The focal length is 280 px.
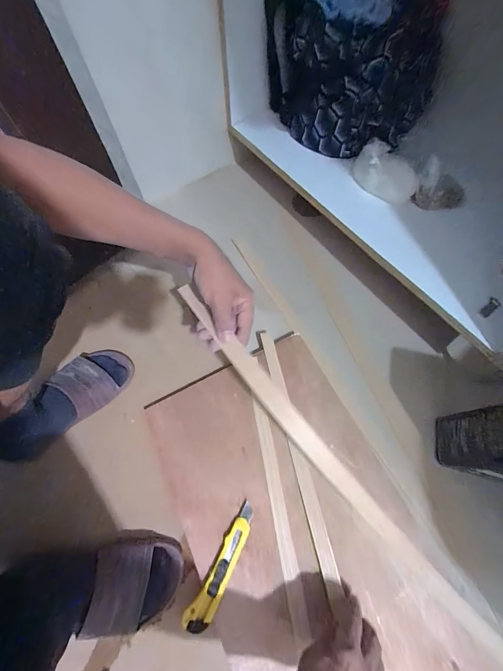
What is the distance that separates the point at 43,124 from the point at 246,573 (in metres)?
0.715

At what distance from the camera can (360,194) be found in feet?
2.006

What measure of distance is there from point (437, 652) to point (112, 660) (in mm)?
446

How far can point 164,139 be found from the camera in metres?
0.820

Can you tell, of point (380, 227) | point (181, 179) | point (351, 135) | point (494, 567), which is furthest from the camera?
point (181, 179)

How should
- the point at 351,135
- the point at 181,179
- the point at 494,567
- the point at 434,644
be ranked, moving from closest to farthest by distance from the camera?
1. the point at 434,644
2. the point at 494,567
3. the point at 351,135
4. the point at 181,179

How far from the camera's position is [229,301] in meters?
0.374

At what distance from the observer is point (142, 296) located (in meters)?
0.627

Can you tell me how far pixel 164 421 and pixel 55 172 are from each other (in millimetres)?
398

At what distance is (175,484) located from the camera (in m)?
0.476

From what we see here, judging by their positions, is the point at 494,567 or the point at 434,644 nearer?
the point at 434,644

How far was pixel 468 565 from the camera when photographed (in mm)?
452

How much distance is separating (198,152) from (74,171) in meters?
0.657

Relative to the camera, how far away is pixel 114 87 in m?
0.698

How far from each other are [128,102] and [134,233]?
0.648 metres

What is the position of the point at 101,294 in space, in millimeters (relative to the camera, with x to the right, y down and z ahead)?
(-328, -89, 610)

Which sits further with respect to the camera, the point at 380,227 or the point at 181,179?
the point at 181,179

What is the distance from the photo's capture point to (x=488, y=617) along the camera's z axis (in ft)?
1.284

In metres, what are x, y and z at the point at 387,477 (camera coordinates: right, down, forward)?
(0.233, 0.243, 0.479)

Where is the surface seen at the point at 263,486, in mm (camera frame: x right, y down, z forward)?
(19, 247, 460)

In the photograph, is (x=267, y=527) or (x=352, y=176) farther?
(x=352, y=176)

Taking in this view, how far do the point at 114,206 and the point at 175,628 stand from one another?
57.6cm

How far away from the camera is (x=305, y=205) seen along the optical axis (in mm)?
696
